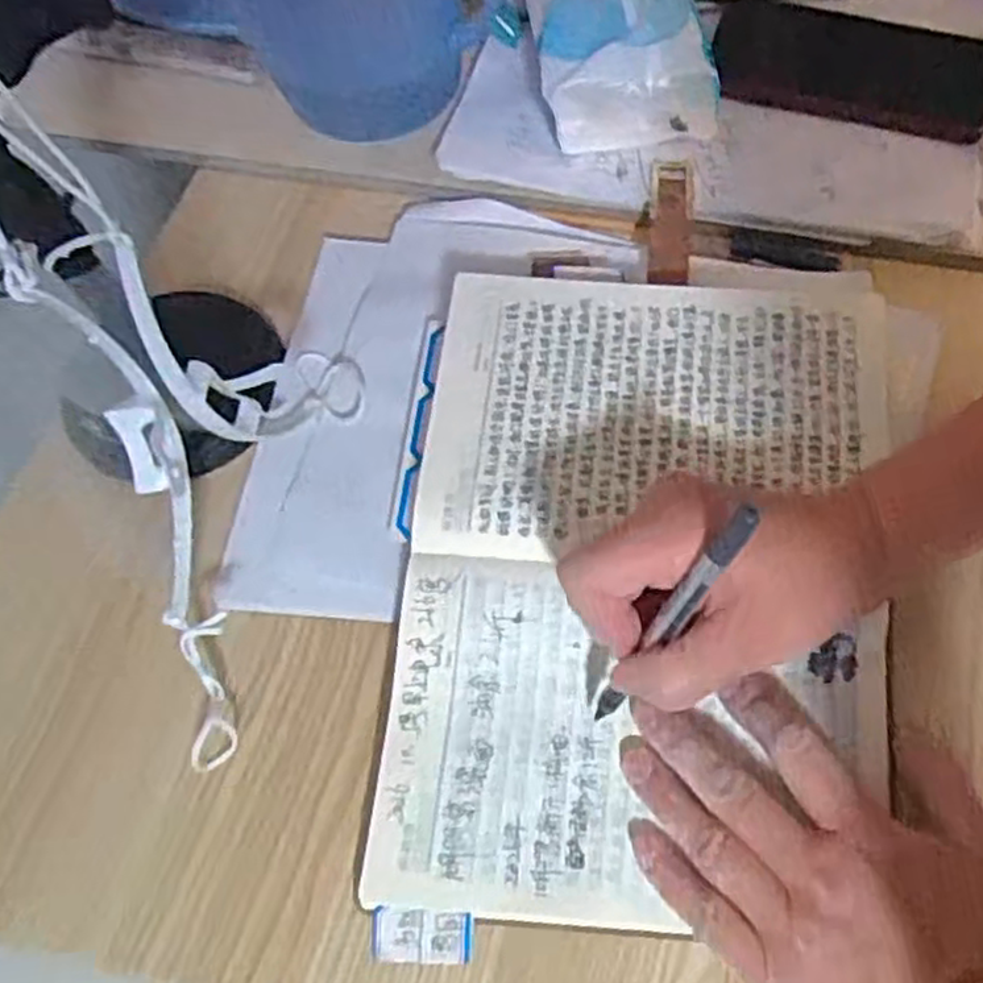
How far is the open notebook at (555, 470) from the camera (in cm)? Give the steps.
Edges: (624, 282), (624, 928)
Physical size ≈ 28.0 cm
Apparent size = 928 - 282 = 646 px
Focal length ≈ 910 px
Depth = focal length × physical size / apparent size = 910 × 28.0 / 646 = 39.4 cm
